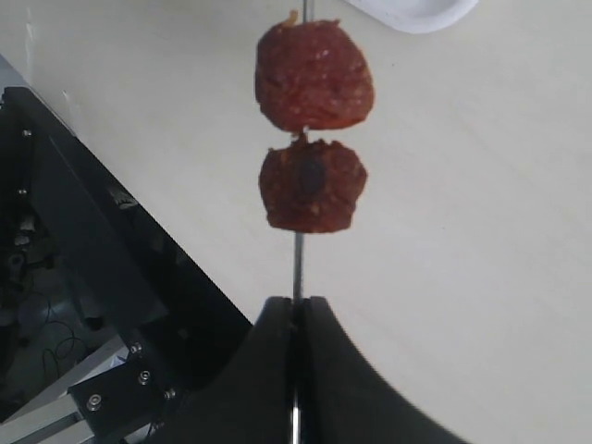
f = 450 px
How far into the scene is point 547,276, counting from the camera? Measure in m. 0.198 m.
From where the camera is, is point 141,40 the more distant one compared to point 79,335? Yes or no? No.
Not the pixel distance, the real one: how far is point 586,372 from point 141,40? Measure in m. 0.363 m.
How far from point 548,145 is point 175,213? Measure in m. 0.274 m.
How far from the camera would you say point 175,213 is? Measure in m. 0.372 m.
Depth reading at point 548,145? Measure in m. 0.190 m.
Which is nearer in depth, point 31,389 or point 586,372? Point 586,372.
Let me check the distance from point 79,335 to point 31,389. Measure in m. 0.607 m.
